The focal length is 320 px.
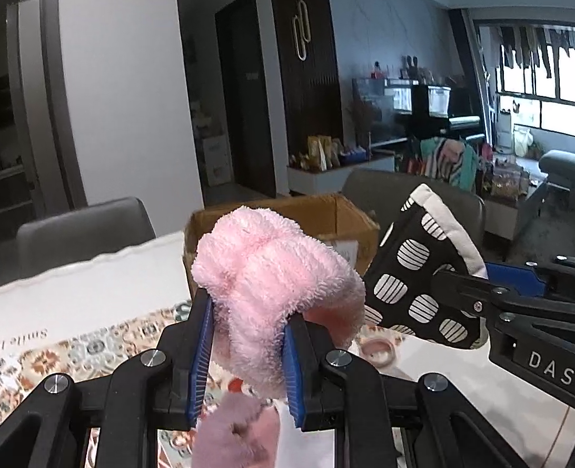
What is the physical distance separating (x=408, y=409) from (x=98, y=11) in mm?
1680

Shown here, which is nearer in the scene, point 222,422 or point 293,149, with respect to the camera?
point 222,422

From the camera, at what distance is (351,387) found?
0.070 metres

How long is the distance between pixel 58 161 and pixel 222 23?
2701 mm

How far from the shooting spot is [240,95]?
324.0cm

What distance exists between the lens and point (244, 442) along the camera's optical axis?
234mm

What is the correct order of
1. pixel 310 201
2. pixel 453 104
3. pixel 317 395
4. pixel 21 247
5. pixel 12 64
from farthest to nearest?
pixel 453 104, pixel 12 64, pixel 21 247, pixel 310 201, pixel 317 395

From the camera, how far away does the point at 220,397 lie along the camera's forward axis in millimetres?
343

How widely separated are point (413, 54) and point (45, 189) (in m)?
4.084

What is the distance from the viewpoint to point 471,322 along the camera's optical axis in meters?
0.195

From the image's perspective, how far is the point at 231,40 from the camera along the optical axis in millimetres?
3022

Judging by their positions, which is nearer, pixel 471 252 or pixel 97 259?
pixel 471 252

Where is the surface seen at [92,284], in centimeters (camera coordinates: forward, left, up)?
(56.9, 39.1, -10.8)

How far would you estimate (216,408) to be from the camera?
1.072 ft

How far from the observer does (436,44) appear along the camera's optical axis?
363.6 centimetres

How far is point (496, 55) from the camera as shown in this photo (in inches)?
146.81

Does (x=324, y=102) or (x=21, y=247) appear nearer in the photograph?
(x=21, y=247)

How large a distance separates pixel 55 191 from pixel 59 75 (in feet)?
1.927

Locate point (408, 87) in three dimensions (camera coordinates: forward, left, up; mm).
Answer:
(3372, -1485, 1682)

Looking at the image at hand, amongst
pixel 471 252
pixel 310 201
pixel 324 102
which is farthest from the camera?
pixel 324 102

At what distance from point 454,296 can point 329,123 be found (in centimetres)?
301.8

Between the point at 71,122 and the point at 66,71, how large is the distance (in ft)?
0.805

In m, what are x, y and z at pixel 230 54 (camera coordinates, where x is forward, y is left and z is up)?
(3.116, 0.573, 1.957)
